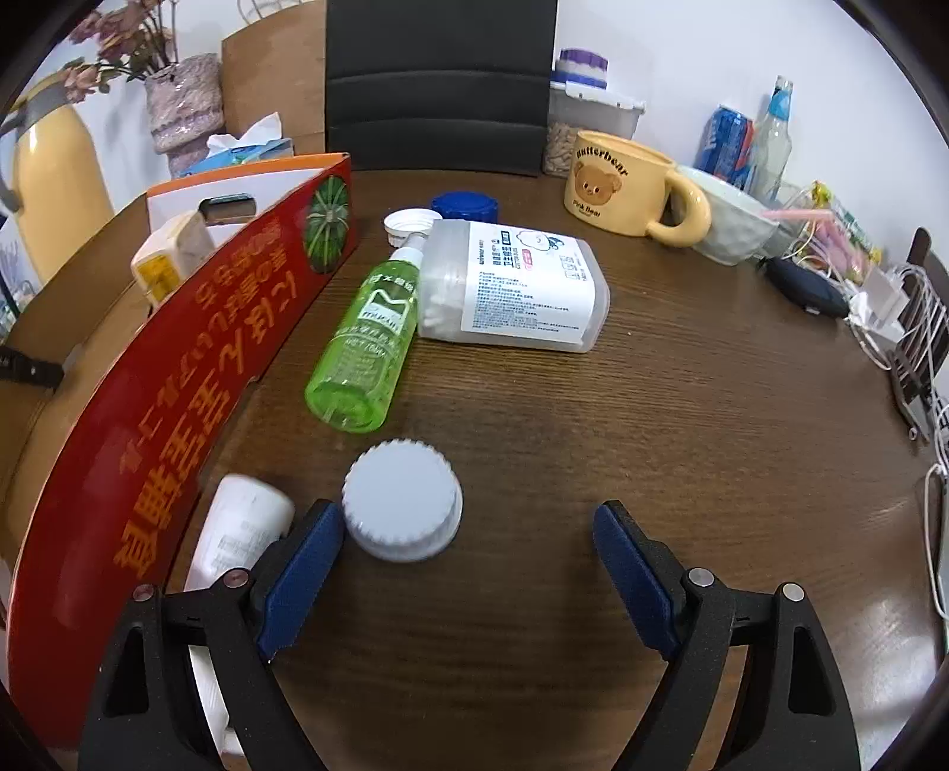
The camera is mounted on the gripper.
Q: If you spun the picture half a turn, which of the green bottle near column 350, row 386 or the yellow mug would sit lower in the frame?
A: the yellow mug
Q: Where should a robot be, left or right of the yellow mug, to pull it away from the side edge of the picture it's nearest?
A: left
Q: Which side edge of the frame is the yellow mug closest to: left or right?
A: right
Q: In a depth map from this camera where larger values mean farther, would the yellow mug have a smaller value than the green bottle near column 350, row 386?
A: no
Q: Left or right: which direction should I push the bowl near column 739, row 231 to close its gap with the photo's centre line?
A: left
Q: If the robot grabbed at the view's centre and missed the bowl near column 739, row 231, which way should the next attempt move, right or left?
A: right
